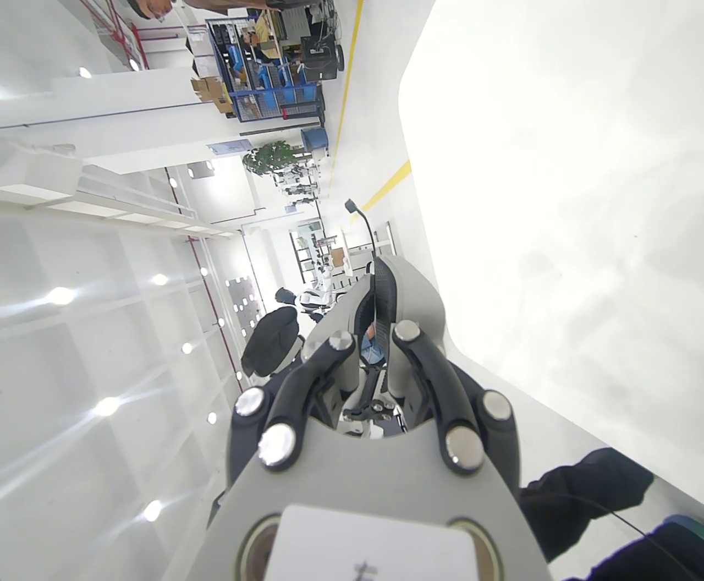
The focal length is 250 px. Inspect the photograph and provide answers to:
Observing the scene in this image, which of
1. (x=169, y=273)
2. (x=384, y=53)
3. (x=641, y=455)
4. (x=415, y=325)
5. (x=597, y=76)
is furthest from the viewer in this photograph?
(x=169, y=273)

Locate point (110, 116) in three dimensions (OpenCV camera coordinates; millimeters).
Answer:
(-4322, -2543, 4022)

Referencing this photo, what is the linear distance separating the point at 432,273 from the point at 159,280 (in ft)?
18.375

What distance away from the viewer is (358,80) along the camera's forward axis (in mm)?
2619

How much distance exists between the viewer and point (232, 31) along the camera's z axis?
12.795ft

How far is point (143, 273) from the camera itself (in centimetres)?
469.5

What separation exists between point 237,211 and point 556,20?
7410 millimetres

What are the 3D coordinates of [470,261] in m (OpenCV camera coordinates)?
(0.169, -0.017, 0.425)

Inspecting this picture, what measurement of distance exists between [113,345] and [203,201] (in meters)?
3.838

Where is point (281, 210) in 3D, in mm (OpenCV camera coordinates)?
(-2448, -1642, 6562)

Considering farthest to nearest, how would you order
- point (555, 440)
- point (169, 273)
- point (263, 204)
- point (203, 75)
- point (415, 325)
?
point (263, 204) > point (169, 273) > point (203, 75) > point (555, 440) > point (415, 325)

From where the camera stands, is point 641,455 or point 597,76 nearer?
point 597,76

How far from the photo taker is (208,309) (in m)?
6.055

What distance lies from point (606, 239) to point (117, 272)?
6149 millimetres

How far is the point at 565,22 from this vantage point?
0.675 feet

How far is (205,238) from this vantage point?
652.1 cm

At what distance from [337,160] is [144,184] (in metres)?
4.263

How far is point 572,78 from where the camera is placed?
0.697 feet

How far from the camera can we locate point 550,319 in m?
0.297

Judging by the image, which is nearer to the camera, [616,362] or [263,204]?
[616,362]

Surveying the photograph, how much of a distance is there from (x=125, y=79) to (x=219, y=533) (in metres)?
6.485

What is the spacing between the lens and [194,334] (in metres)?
5.348

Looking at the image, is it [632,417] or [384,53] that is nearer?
[632,417]
